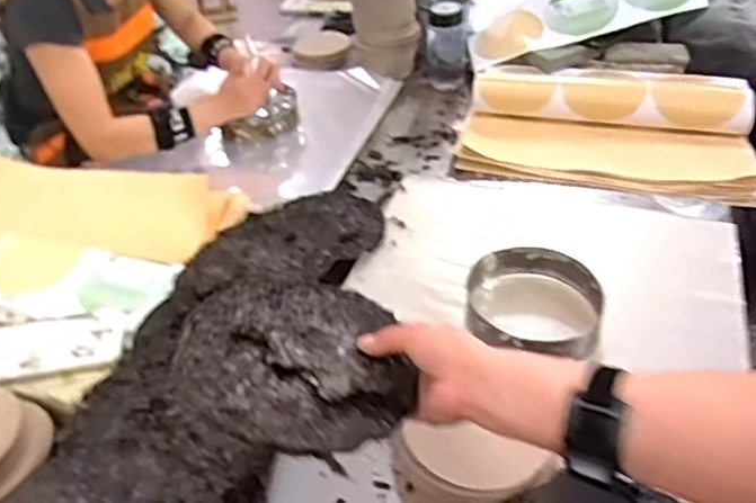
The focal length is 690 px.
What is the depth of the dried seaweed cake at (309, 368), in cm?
56.3
